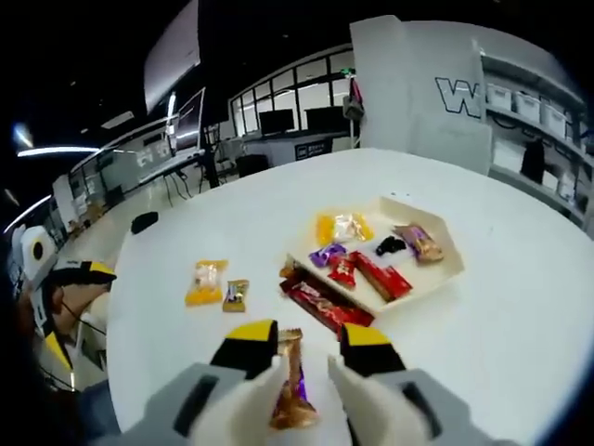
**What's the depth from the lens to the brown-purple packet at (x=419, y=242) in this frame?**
21.5 centimetres

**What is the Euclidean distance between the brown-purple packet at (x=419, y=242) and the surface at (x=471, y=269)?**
9.1 centimetres

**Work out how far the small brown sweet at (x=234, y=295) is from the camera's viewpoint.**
19.5 centimetres

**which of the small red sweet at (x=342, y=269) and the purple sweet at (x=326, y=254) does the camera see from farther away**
the purple sweet

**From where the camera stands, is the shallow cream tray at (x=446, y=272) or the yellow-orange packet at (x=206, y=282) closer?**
the shallow cream tray

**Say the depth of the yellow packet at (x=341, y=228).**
25.7 centimetres

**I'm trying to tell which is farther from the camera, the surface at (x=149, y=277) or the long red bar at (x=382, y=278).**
the surface at (x=149, y=277)

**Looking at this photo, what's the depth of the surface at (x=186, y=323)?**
16.9 centimetres

